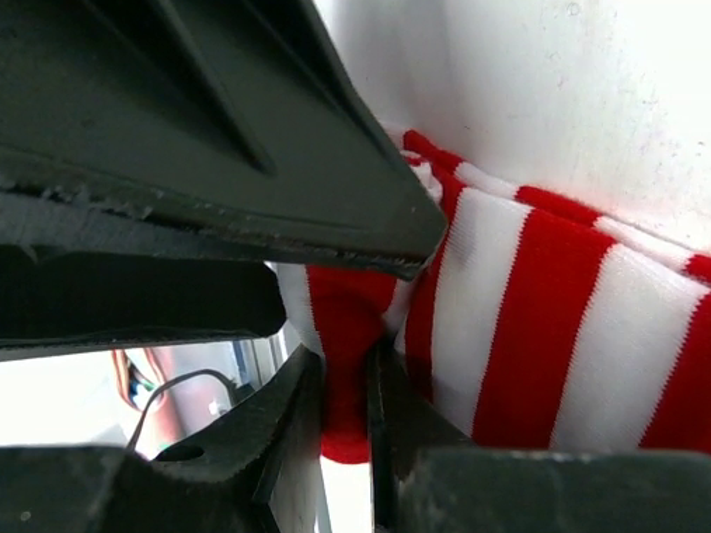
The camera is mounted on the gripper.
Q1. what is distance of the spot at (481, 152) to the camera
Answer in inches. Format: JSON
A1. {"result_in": 4.2}

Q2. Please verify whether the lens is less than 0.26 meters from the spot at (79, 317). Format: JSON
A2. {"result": true}

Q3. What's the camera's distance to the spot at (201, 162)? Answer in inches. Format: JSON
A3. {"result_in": 2.7}

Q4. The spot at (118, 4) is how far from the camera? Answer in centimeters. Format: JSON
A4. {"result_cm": 6.3}

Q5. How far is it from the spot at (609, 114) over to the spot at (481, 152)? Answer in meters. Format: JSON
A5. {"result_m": 0.029}

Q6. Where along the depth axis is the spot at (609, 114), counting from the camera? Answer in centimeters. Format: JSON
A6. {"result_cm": 8.2}

